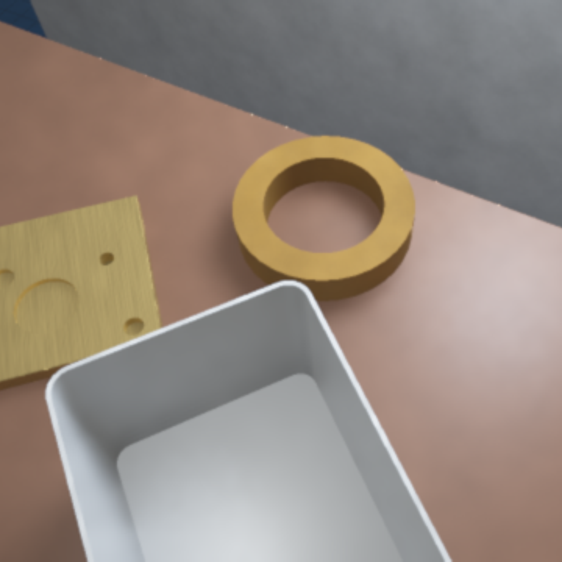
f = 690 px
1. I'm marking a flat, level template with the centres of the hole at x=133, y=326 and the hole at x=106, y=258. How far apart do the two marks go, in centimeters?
5.3cm
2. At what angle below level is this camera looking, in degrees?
57°
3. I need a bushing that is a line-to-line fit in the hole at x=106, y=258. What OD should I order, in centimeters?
1.0cm
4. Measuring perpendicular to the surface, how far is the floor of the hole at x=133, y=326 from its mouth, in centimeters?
0.6cm
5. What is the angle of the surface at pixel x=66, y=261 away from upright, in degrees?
90°
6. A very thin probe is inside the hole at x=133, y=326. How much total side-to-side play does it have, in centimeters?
1.2cm
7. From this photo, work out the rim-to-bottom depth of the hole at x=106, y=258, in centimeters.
0.9cm
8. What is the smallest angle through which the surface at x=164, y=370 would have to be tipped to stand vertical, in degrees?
0°
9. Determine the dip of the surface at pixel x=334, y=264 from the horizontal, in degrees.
0°
